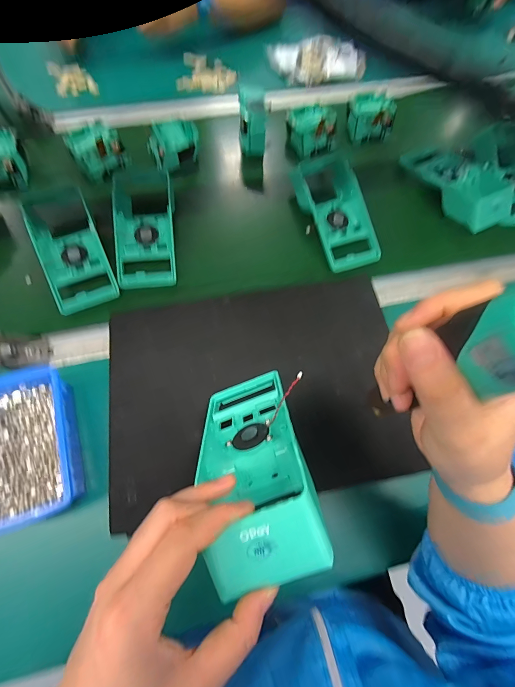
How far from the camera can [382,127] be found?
56.2 cm

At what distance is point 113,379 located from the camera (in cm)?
36.9

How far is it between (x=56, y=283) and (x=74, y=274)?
25 millimetres

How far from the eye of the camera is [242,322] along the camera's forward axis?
398 millimetres

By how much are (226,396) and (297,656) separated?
0.212 metres

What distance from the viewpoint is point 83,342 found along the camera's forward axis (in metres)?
0.420

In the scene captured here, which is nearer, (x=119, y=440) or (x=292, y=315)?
(x=119, y=440)

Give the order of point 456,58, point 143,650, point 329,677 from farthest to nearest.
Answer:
point 456,58
point 329,677
point 143,650

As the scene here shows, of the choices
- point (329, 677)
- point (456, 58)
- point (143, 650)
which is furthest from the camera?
point (456, 58)

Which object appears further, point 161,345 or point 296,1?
point 296,1

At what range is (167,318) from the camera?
0.400m

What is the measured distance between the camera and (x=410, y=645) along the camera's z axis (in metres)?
0.364

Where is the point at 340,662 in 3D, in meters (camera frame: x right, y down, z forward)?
(0.059, 0.227, 0.227)

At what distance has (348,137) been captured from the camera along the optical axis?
1.885ft

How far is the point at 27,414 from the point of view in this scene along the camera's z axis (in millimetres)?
358

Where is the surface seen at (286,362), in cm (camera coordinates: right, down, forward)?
(3.6, 2.4, 39.0)

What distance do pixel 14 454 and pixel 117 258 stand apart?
0.267 meters

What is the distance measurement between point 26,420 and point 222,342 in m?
0.233

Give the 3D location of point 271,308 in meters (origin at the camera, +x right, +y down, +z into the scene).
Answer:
(0.018, -0.045, 0.406)

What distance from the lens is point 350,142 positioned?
574 millimetres

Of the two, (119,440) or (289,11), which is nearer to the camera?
(119,440)

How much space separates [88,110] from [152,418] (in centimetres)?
62.8

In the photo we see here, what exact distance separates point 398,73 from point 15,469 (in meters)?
1.192
